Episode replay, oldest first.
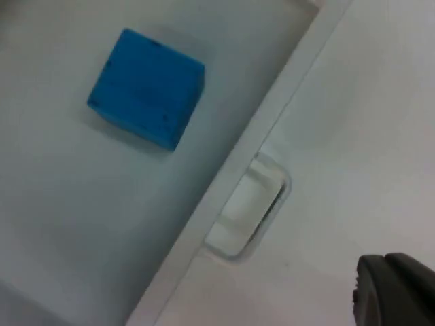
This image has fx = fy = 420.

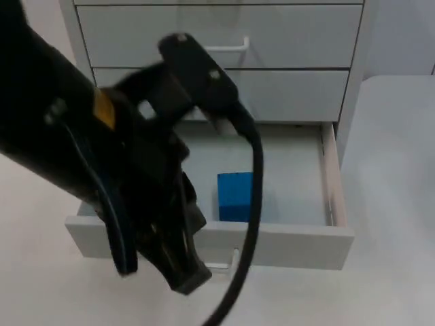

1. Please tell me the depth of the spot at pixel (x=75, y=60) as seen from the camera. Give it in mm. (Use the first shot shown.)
316
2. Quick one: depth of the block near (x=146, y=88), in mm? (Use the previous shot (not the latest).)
237
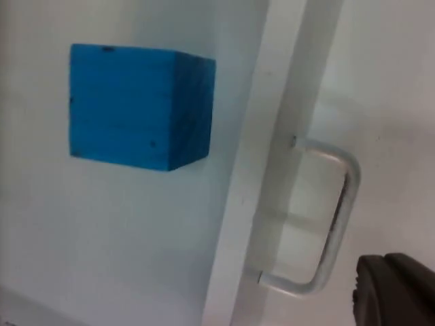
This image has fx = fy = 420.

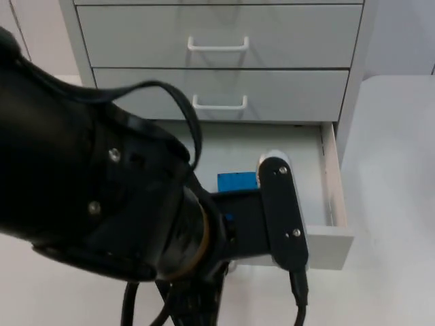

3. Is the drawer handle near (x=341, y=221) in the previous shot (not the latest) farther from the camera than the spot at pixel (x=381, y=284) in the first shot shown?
Yes
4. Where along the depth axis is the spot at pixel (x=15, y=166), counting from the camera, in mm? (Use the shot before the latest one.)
258
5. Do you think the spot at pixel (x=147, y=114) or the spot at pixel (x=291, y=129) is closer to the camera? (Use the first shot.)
spot at pixel (x=147, y=114)
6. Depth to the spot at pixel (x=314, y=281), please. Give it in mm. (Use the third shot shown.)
219
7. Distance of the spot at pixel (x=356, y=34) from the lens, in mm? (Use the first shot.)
299
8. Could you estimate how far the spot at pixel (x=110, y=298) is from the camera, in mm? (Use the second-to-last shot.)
296
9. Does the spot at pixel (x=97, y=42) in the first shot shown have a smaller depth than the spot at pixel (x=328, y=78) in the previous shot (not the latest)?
No
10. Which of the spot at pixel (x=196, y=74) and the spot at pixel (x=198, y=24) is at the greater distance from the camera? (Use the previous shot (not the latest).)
spot at pixel (x=198, y=24)
